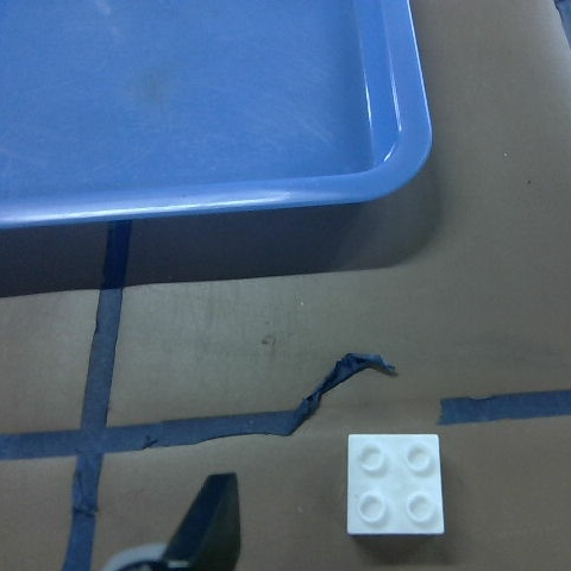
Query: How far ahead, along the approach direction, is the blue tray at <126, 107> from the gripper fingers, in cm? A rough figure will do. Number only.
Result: 14
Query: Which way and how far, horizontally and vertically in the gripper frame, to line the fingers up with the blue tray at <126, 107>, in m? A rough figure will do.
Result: left 0.13 and up 0.14
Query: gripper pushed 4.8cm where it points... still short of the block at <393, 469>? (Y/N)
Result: N
